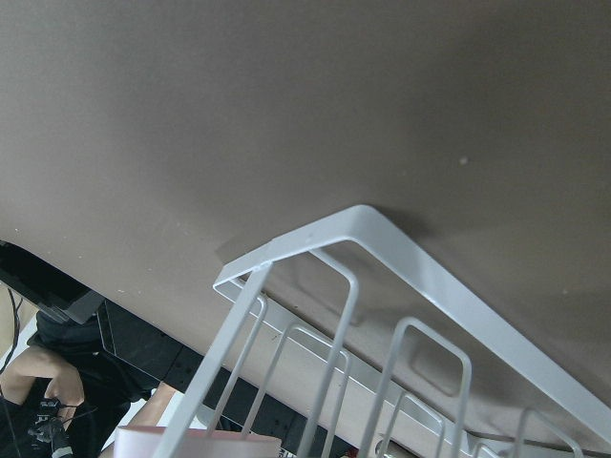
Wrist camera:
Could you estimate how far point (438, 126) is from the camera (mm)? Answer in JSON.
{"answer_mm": 108}
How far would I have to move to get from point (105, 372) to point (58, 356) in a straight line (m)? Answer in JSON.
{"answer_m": 0.152}
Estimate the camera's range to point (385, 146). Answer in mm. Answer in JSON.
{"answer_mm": 122}
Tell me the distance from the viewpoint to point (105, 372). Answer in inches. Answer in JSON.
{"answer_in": 56.9}
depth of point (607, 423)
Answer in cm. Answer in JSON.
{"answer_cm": 18.8}
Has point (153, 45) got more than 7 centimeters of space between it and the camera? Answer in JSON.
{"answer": true}
